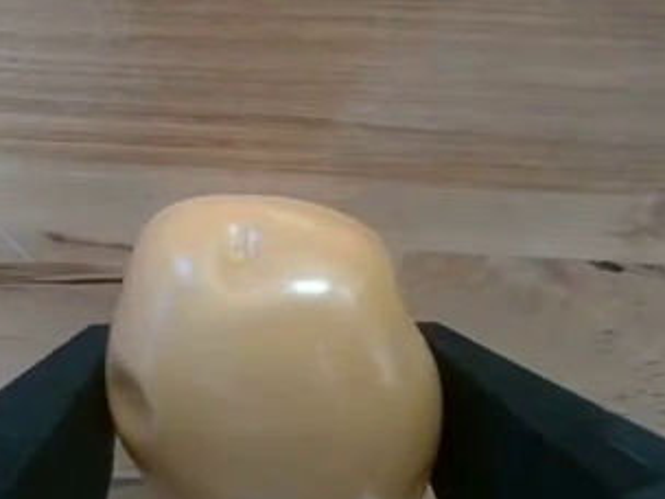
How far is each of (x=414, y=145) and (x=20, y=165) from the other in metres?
0.061

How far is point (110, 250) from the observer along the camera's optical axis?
10.9 cm

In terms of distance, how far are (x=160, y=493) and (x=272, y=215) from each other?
38mm

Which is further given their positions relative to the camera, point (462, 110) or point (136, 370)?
point (462, 110)

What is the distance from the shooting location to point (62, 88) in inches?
3.96

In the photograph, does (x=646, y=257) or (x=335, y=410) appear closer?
(x=335, y=410)

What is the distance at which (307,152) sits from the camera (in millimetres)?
110

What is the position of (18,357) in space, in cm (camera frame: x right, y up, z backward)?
(-5.2, -1.8, -11.1)

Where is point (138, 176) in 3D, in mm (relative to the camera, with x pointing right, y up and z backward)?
(-30, 11, -106)

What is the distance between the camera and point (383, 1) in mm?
106

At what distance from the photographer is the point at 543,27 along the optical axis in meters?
0.111

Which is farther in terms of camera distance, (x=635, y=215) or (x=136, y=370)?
(x=635, y=215)

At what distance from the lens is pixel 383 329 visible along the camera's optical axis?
88mm

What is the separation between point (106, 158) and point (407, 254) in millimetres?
50

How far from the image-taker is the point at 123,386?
0.085 meters

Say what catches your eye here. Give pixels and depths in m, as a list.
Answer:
- beige potato (274, 395): 0.083 m

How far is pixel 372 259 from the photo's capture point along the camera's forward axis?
0.091m

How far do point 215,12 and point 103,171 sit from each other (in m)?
0.029
